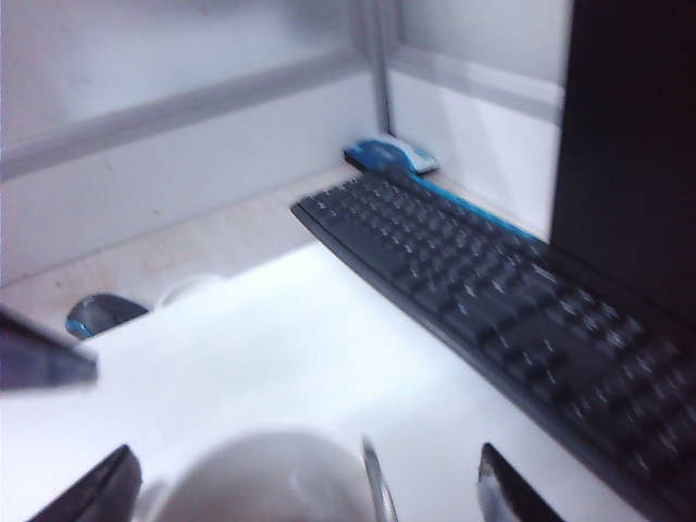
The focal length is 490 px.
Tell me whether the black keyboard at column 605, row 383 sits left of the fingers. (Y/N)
N
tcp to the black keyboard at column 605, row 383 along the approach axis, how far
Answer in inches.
About 6.2 inches.
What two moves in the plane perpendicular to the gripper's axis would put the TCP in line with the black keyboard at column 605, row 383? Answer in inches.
Right by 6.2 inches, then down by 5.4 inches.
